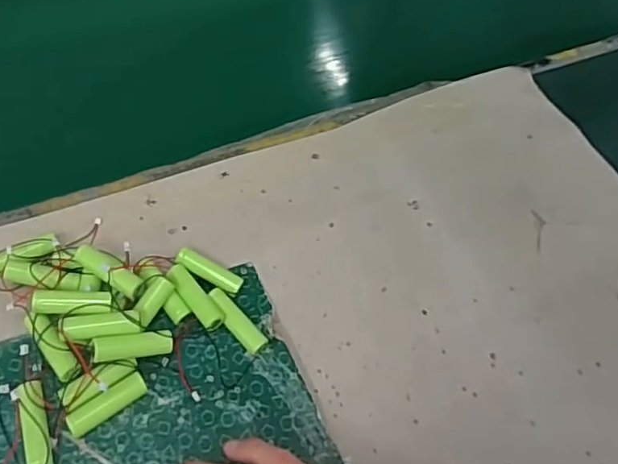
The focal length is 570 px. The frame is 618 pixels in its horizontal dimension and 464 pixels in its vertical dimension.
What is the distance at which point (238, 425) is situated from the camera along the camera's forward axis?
0.36m

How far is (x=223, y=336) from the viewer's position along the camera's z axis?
38.1 centimetres

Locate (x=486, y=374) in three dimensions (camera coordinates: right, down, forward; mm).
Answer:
(110, 89, 415)

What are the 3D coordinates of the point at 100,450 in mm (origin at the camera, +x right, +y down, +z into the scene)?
(-123, 126, 334)

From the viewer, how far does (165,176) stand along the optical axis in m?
0.43

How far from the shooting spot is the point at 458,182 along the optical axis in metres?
0.49

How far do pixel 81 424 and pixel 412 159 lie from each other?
0.32 metres

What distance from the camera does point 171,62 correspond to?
722 mm

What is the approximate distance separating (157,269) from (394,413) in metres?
0.17

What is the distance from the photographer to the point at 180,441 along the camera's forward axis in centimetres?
34.8

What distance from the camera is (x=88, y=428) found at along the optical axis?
13.09 inches

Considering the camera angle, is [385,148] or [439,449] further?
[385,148]

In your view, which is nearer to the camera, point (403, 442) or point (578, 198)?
point (403, 442)

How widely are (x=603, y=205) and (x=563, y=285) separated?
0.09 m

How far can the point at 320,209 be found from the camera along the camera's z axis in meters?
0.45

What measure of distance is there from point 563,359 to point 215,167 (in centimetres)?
27.7

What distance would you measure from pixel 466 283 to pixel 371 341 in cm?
9.0

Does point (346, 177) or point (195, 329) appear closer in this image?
point (195, 329)

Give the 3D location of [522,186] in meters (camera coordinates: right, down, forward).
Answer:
(0.170, -0.042, 0.504)

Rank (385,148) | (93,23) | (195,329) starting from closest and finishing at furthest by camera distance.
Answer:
(195,329), (385,148), (93,23)

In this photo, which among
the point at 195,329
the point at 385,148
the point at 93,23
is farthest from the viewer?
the point at 93,23

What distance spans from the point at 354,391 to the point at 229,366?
8.1cm

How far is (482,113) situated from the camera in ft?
1.75
